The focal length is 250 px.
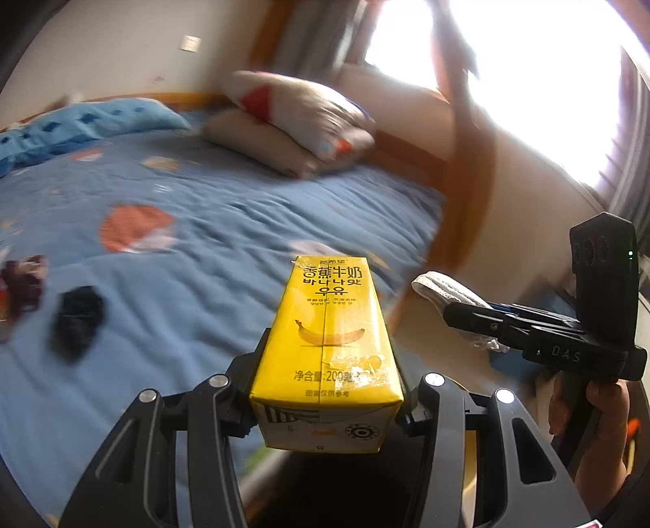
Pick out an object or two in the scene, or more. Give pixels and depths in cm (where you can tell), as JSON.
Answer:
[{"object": "yellow banana milk carton", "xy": [331, 341], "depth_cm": 9.0}, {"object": "bright window", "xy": [549, 81]}, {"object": "black sock", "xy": [77, 317]}]

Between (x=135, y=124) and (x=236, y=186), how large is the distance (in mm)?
734

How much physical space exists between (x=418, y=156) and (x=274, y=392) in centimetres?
110.7

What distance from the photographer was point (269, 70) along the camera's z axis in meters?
1.094

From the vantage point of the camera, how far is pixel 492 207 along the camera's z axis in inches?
36.66

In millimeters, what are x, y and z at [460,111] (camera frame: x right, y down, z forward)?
(299, -358, 415)

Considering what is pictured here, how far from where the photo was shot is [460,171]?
47.1 centimetres

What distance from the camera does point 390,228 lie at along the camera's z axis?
0.582 metres

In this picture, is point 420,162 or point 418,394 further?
point 420,162

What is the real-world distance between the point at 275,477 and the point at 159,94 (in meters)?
1.486

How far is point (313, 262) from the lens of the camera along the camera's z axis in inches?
5.88

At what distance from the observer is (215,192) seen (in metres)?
0.487

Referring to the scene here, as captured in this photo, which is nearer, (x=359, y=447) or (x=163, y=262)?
(x=359, y=447)

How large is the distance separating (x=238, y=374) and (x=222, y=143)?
92.8 cm

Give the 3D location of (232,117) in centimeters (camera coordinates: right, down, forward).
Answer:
(-33.9, -55.3, 72.7)

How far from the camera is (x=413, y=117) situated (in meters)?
0.904

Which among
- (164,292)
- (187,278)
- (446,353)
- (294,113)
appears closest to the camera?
(164,292)

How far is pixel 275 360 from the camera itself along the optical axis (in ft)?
0.269
